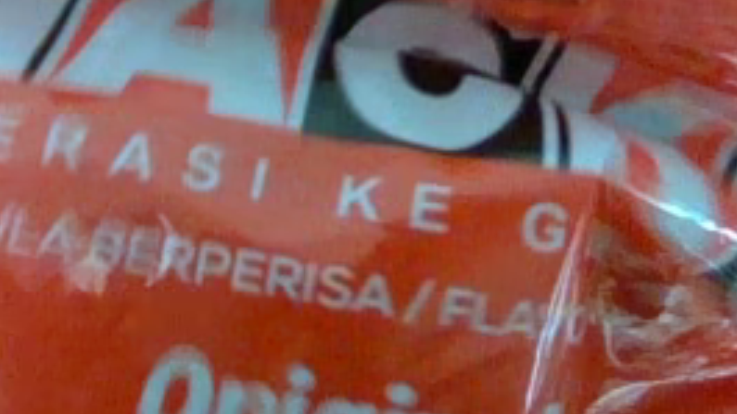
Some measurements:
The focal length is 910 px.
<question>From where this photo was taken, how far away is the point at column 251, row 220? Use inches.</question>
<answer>2.7</answer>
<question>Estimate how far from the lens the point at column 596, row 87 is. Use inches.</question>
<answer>3.2</answer>
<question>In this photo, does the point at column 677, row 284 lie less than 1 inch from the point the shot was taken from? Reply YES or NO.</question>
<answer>NO.</answer>
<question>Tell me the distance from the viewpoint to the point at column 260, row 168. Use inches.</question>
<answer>2.7</answer>
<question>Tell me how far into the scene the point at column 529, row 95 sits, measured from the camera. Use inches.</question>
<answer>3.0</answer>
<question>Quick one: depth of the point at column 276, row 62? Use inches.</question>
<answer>2.8</answer>
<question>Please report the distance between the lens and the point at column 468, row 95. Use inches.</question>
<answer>2.9</answer>
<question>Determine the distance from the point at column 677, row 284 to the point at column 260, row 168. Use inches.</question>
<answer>1.6</answer>
